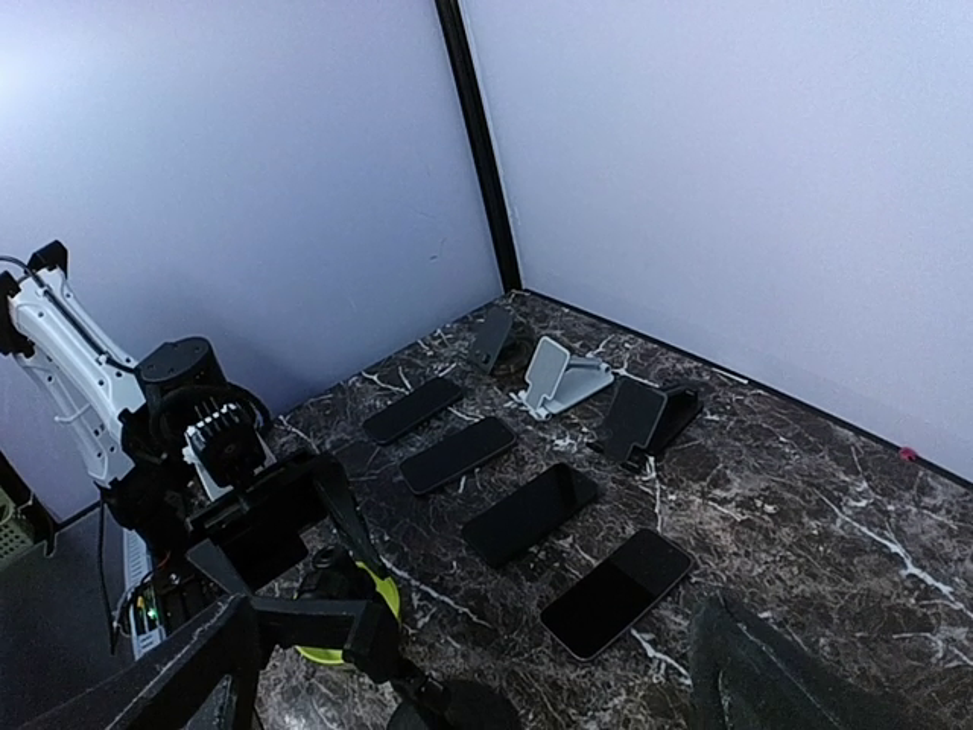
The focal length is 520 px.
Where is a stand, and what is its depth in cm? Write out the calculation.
Location: (646, 417)
Edge pixels: (625, 467), (664, 388)
Apparent size = √((664 − 625)² + (467 − 388)²) = 88 px
Actual size ≈ 10.2 cm
Depth = focal length × actual size / apparent size = 520 × 10.2 / 88 = 60.3 cm
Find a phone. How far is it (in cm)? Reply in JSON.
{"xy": [633, 578], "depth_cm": 44.6}
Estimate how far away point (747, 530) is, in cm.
46.1
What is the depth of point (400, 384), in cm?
83.6
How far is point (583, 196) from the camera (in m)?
0.794
